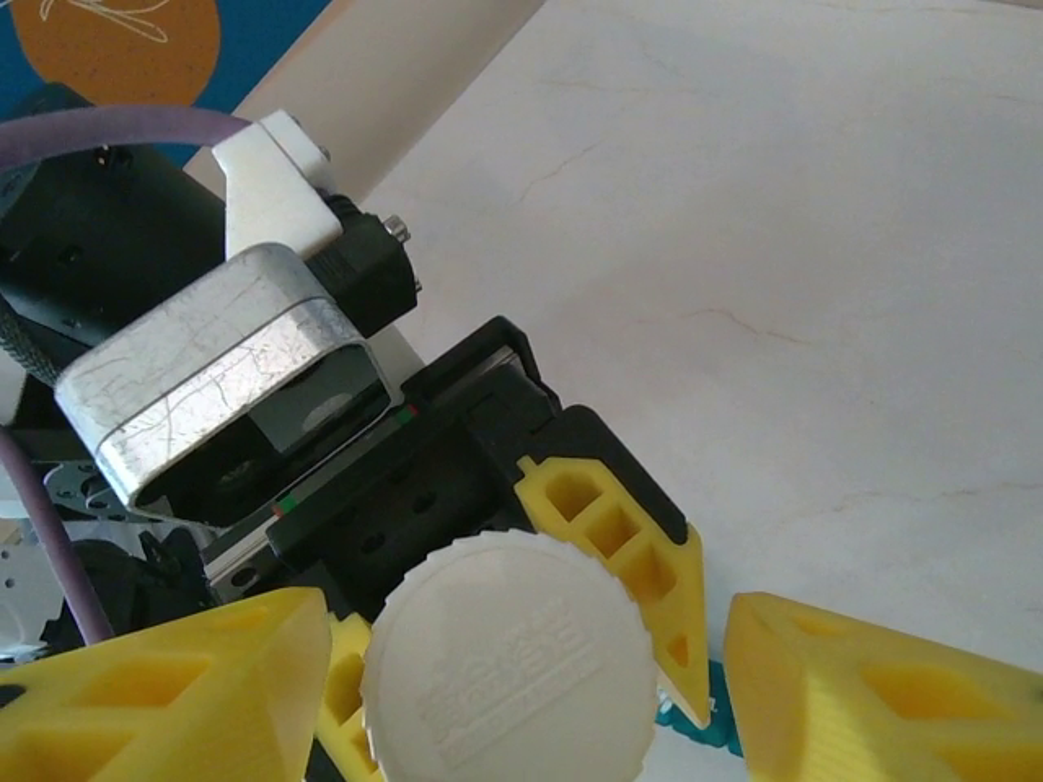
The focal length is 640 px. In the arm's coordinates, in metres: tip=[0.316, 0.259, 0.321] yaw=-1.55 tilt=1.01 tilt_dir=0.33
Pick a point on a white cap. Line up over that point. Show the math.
White cap: at (512, 663)
Going straight down, the gripper lands at: (527, 619)
Error right in the picture ≈ 0.001 m
Error up in the picture ≈ -0.007 m
Picture right, in the arm's axes = (cos(yaw), sin(yaw)) = (cos(-1.55), sin(-1.55)) = (0.021, -1.000)
Picture up, in the arm's axes = (-sin(yaw), cos(yaw)) = (1.000, 0.021)
Move = error right · picture right + error up · picture up = 0.001 · (0.021, -1.000) + (-0.007) · (1.000, 0.021) = (-0.007, -0.001) m
Target = tip + move = (0.316, 0.259) + (-0.007, -0.001) = (0.309, 0.258) m
Distance to move = √((-0.007)² + (-0.001)²) = 0.007 m
Lined up to begin with (within 0.02 m)? 0.007 < 0.02, so yes
